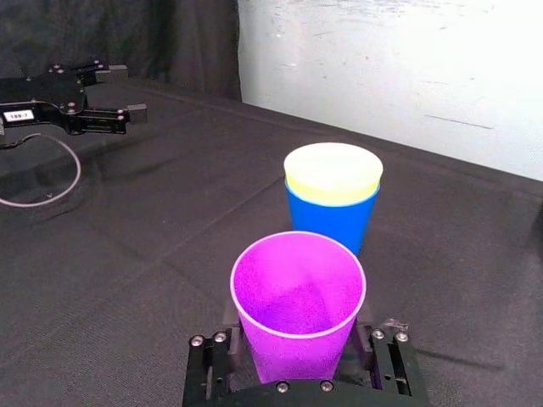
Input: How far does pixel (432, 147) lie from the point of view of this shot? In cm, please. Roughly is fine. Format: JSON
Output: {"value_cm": 68}
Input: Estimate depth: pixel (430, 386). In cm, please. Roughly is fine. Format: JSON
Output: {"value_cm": 19}
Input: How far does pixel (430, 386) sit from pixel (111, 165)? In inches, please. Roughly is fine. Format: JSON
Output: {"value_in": 16}
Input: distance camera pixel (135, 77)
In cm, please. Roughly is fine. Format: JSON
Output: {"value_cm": 78}
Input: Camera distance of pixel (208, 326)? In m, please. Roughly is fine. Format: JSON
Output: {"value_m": 0.23}
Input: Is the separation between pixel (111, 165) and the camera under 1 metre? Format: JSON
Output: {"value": true}
